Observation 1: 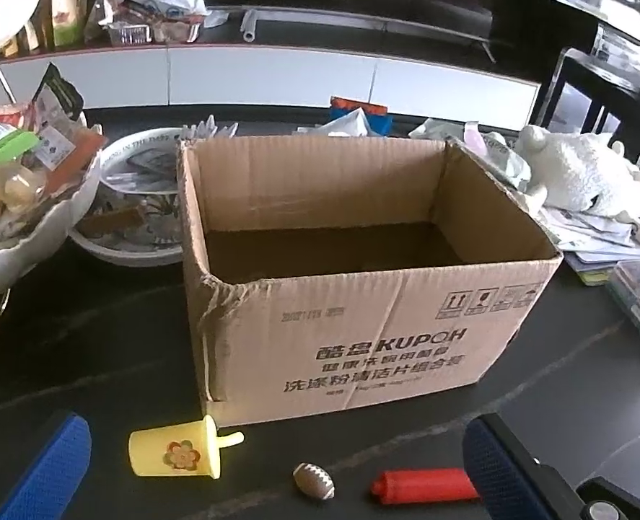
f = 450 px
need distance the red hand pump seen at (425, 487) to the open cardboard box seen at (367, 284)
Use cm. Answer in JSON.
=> {"value_cm": 15.5}
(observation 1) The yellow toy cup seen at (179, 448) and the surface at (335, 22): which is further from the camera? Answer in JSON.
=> {"value": "surface at (335, 22)"}
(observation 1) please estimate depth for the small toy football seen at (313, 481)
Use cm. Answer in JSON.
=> {"value_cm": 26.5}
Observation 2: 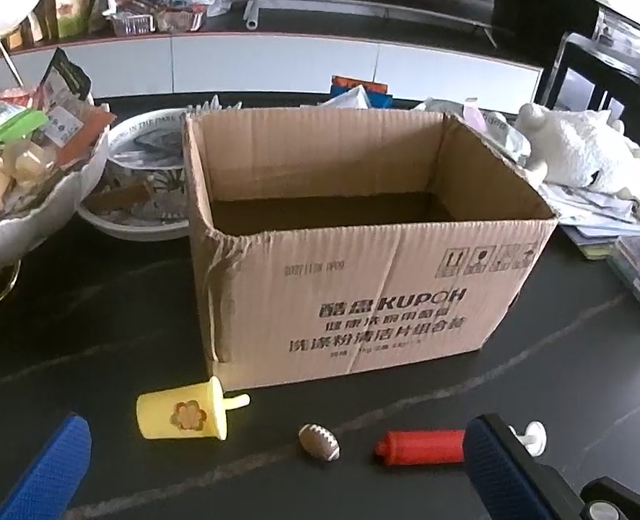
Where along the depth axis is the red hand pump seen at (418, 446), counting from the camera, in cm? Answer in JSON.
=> {"value_cm": 27.9}
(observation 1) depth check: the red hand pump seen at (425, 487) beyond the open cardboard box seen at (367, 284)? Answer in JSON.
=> {"value": true}
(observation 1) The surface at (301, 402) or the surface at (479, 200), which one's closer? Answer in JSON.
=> {"value": "surface at (301, 402)"}
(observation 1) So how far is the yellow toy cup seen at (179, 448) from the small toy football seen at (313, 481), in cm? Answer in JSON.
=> {"value_cm": 9.0}
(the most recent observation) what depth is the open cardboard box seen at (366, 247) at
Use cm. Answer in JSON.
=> {"value_cm": 23.9}
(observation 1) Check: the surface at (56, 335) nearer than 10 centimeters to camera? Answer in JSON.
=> {"value": false}
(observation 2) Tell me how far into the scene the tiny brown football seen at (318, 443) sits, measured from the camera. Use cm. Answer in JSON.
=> {"value_cm": 27.7}
